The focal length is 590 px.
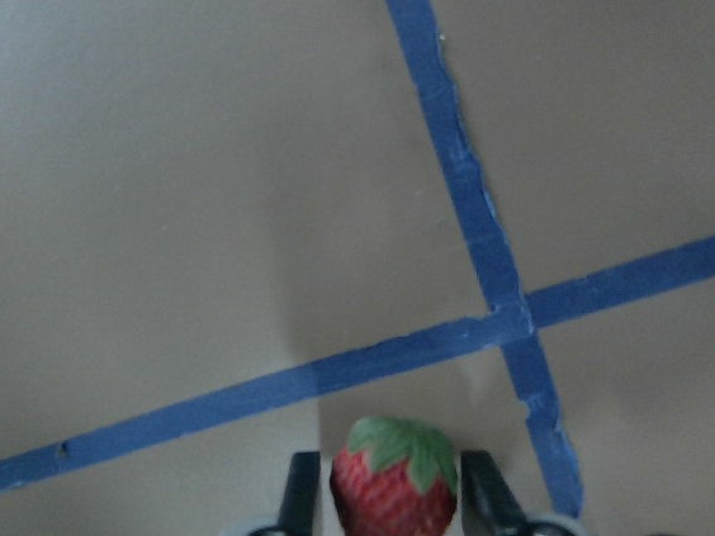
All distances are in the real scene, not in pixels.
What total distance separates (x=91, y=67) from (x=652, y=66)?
140 mm

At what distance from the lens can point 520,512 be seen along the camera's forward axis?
12.4cm

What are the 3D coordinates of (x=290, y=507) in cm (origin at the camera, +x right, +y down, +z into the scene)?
(-1.4, 5.2, 12.7)

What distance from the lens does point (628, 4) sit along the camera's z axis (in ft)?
0.447

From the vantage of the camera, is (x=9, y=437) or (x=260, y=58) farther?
(x=9, y=437)

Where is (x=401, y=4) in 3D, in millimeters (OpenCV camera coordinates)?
(11, -64, 143)

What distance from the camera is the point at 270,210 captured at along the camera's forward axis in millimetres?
155

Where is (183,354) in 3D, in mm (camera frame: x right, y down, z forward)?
(-49, 24, 165)

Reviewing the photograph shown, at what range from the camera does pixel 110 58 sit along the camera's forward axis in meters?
0.155

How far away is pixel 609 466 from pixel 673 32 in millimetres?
107

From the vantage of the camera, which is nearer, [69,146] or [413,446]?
[413,446]

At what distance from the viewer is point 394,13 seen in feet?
0.471

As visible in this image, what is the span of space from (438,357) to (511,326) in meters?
0.020

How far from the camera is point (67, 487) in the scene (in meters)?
0.177

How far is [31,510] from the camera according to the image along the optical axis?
180 millimetres

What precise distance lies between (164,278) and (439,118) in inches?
3.35

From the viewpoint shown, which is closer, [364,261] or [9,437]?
[364,261]

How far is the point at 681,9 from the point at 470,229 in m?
0.068

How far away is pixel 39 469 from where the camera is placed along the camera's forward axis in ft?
0.583

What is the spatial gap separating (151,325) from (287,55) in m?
0.082

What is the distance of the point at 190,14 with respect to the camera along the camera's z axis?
151 mm
